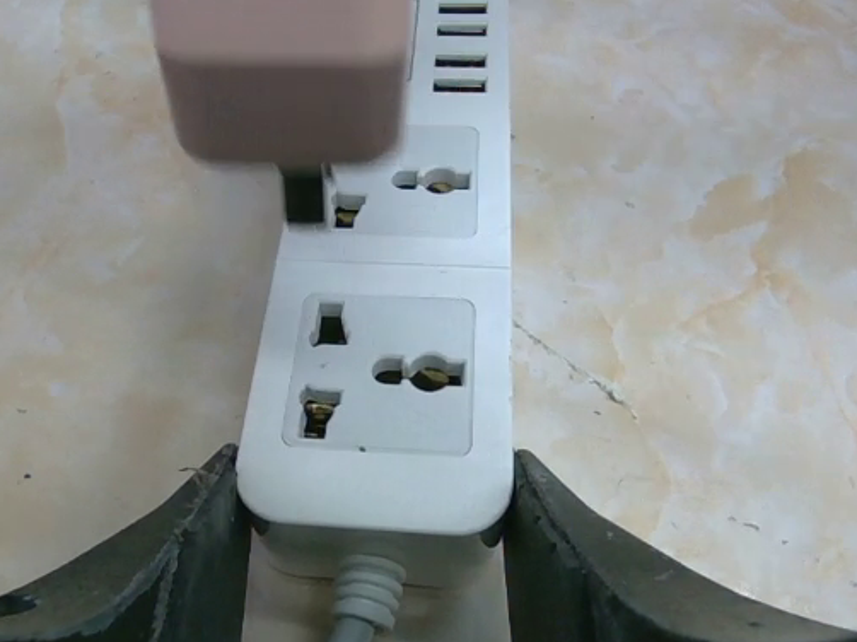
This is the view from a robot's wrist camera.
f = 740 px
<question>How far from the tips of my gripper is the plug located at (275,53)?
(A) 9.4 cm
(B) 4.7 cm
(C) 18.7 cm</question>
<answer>A</answer>
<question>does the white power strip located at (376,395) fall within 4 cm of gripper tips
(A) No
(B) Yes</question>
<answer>B</answer>
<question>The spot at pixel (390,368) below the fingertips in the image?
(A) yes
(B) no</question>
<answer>B</answer>
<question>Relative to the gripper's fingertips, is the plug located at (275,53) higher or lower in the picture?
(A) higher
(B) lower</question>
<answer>A</answer>
